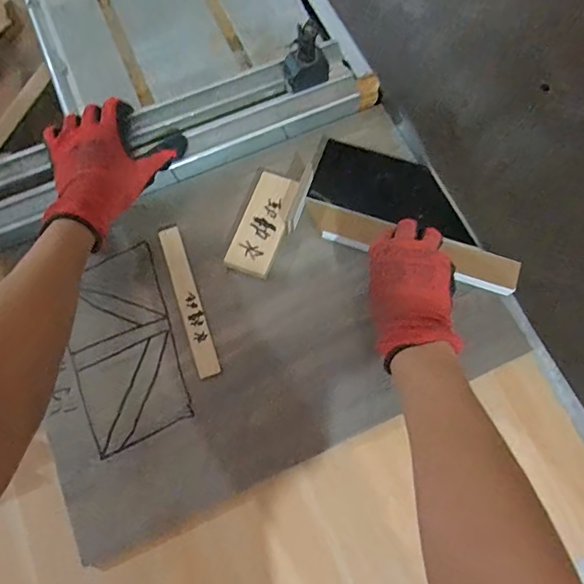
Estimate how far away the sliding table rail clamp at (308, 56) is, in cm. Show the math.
Opposite edges: (309, 18), (308, 88)
Real size: about 8.1 cm
Size in pixels = sqrt((309 - 308)^2 + (88 - 18)^2) = 70 px
Focal length: about 450 px
Depth = focal length * real size / size in pixels = 450 * 8.1 / 70 = 52.1 cm
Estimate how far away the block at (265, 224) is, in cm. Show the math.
Opposite edges: (283, 175), (244, 273)
Real size: about 12.2 cm
Size in pixels = sqrt((283 - 244)^2 + (273 - 175)^2) = 105 px
Depth = focal length * real size / size in pixels = 450 * 12.2 / 105 = 52.3 cm
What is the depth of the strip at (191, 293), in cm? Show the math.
Opposite edges: (167, 227), (211, 376)
Real size: about 17.5 cm
Size in pixels = sqrt((211 - 167)^2 + (376 - 227)^2) = 155 px
Depth = focal length * real size / size in pixels = 450 * 17.5 / 155 = 50.8 cm
